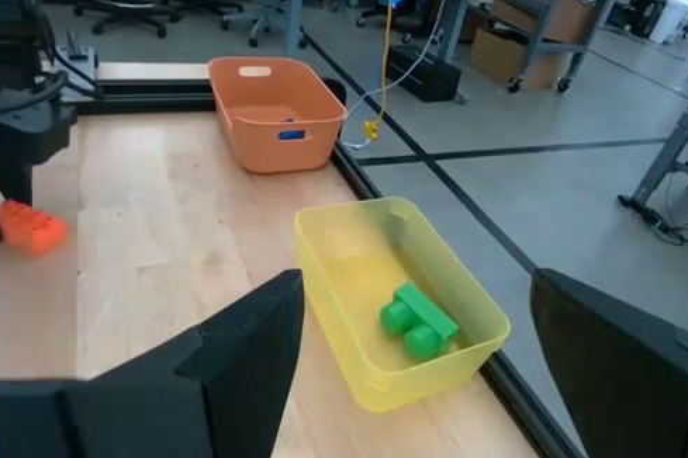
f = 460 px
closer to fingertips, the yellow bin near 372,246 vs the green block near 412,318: the green block
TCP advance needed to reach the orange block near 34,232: 26.7 cm
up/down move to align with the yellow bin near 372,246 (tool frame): down: 14.9 cm
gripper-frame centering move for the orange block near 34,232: left: 30.8 cm; down: 10.2 cm
